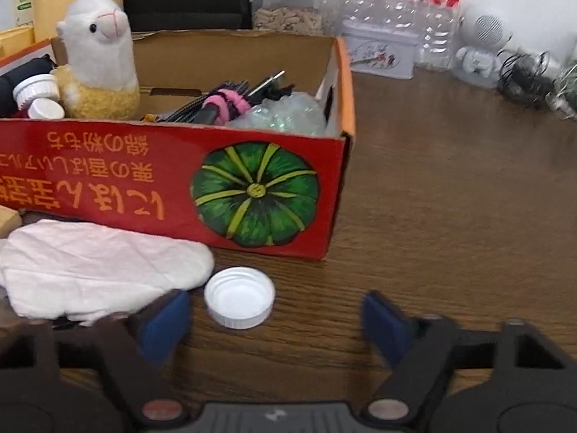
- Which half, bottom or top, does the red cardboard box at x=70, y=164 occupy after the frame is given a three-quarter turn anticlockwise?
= top
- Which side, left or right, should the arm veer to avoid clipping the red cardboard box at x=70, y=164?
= right
